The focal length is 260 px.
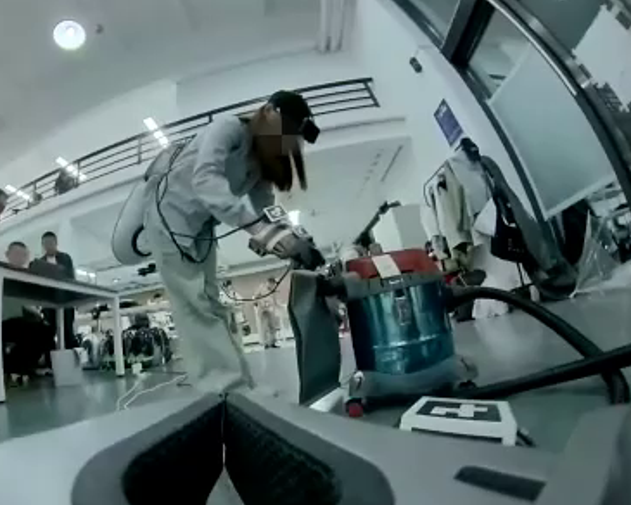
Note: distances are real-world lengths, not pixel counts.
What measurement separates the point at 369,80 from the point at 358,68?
1.164 ft

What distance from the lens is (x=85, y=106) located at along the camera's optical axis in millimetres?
3736

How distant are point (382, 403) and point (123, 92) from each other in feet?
20.70

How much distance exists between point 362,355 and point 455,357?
0.25 meters

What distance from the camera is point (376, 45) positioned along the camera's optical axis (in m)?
3.80

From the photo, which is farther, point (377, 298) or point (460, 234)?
point (460, 234)

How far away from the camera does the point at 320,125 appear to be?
11.310 ft

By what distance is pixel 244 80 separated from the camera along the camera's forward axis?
390.2 centimetres

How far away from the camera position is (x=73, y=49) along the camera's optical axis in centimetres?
274.7

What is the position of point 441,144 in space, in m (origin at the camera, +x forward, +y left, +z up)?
(3.157, -1.567, 1.272)

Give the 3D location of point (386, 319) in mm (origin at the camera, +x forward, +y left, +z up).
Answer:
(712, -192, -172)

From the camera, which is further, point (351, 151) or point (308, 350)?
point (351, 151)

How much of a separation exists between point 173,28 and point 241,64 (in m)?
1.43

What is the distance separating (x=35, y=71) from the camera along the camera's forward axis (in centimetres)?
258.0

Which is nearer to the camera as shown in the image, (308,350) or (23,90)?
(308,350)

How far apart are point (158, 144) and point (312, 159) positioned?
244.9 cm

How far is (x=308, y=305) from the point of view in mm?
745

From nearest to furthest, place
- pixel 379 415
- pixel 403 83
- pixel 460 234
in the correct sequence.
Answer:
pixel 379 415 < pixel 460 234 < pixel 403 83

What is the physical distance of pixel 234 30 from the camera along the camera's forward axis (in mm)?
3862

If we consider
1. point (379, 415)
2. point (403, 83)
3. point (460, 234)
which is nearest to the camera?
point (379, 415)

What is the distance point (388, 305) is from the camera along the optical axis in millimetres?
716

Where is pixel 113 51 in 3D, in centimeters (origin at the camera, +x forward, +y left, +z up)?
(320.0, 334.0, 392.1)

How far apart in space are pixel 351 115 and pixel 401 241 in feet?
5.98
